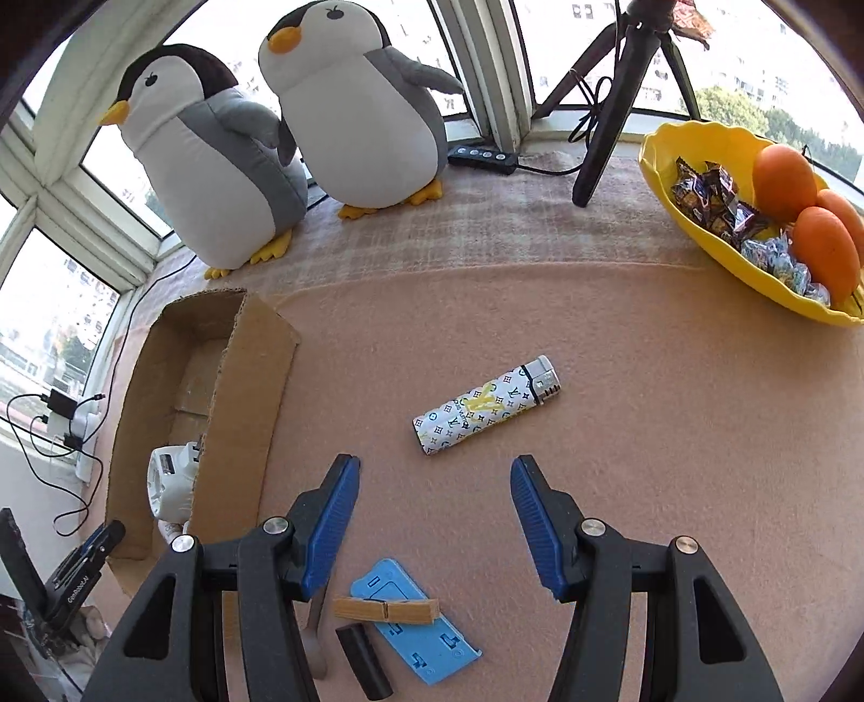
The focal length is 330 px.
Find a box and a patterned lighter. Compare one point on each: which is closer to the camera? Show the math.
Box: at (179, 411), depth ~ 26.2 cm
Patterned lighter: at (486, 405), depth ~ 17.1 cm
Comparison: 17.1 < 26.2
Closer: patterned lighter
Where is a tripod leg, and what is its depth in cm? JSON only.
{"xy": [605, 130], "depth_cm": 16.2}
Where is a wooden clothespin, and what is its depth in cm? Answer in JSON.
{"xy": [386, 611], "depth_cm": 13.8}
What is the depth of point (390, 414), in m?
0.20
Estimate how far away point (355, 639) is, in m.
0.14
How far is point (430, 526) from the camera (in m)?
0.17
